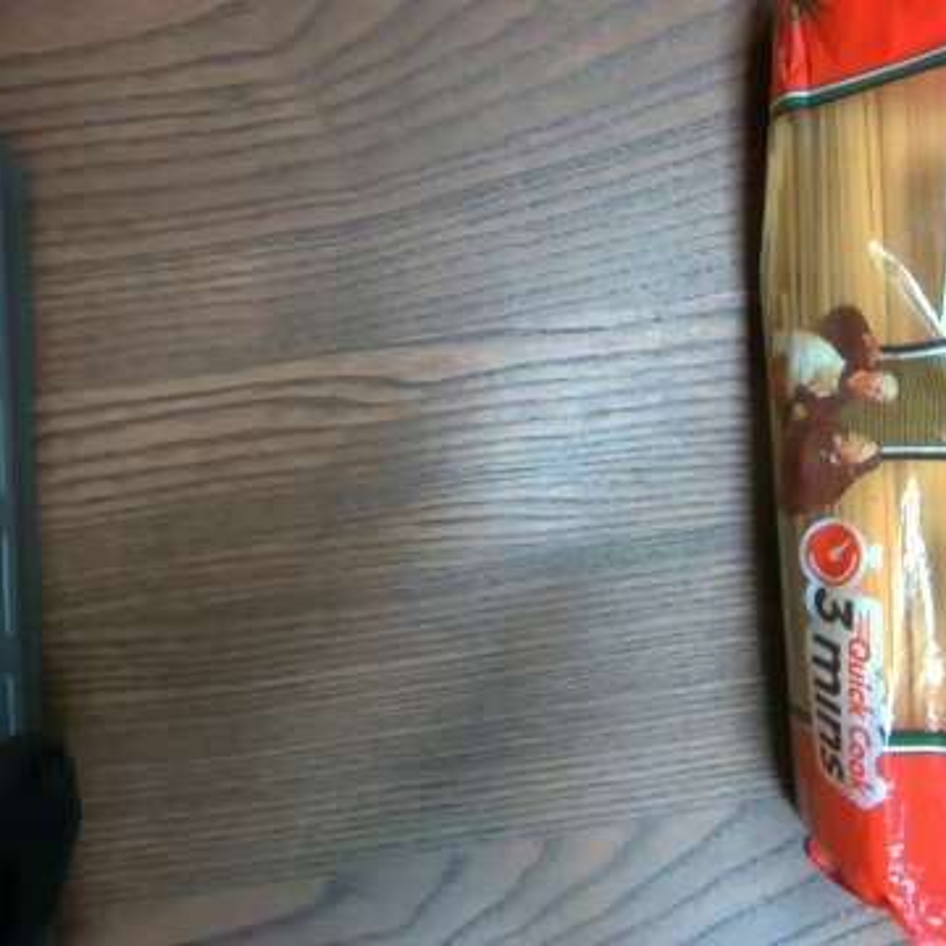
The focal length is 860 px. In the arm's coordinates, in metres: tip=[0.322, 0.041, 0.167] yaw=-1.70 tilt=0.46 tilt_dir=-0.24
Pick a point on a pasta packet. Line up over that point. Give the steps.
Pasta packet: at (905, 429)
Where the gripper would land: (475, 585)
Gap right in the picture ≈ 0.111 m
Gap up in the picture ≈ 0.047 m
Picture right, in the arm's axes = (cos(yaw), sin(yaw)) = (cos(-1.70), sin(-1.70)) = (-0.129, -0.992)
Picture up, in the arm's axes = (-sin(yaw), cos(yaw)) = (0.992, -0.129)
Move = gap right × picture right + gap up × picture up = 0.111 × (-0.129, -0.992) + 0.047 × (0.992, -0.129) = (0.032, -0.116) m
Goal = tip + move = (0.322, 0.041) + (0.032, -0.116) = (0.354, -0.075) m
Distance to move = √(0.032² + (-0.116)²) = 0.120 m
Lined up before the move (within 0.02 m)? 0.120 ≥ 0.02, so no
